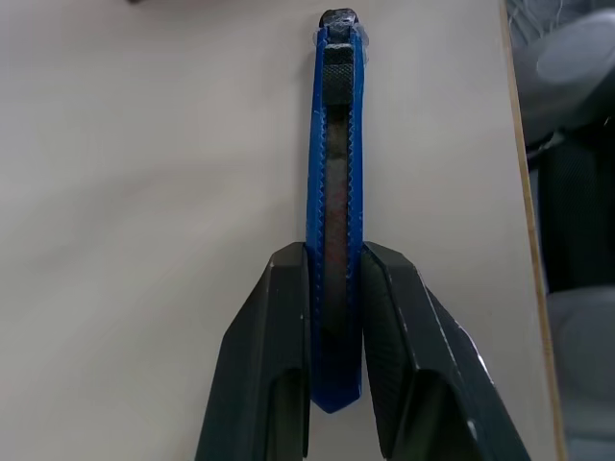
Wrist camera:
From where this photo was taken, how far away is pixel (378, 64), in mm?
~122 mm.
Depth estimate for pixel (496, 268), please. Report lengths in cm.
~9.5 cm.
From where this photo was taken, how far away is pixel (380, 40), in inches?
~4.9 in.
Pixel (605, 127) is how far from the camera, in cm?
~31.5 cm.
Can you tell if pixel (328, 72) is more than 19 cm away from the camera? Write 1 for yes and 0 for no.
0
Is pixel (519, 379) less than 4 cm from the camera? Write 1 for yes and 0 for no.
0
